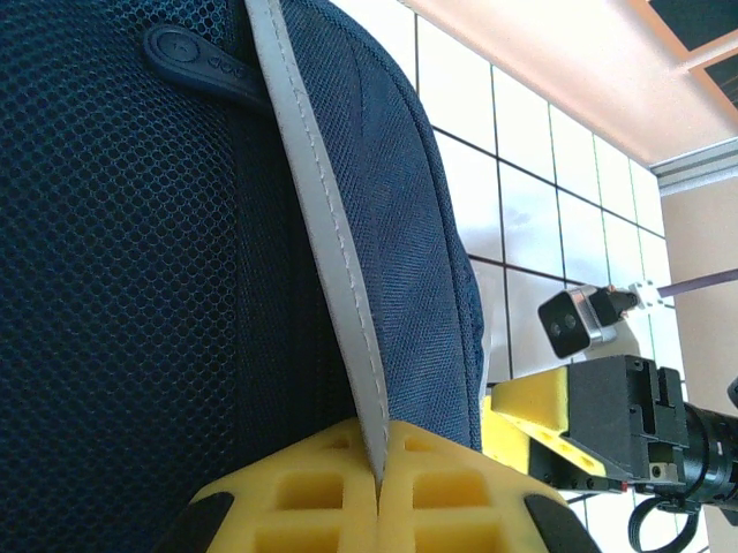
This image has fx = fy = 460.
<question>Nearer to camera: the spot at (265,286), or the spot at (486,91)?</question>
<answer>spot at (265,286)</answer>
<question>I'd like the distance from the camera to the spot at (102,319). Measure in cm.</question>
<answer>9.2</answer>
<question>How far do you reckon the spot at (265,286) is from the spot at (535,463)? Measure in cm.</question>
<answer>25.1</answer>
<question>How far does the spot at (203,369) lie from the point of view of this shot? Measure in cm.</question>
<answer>10.3</answer>
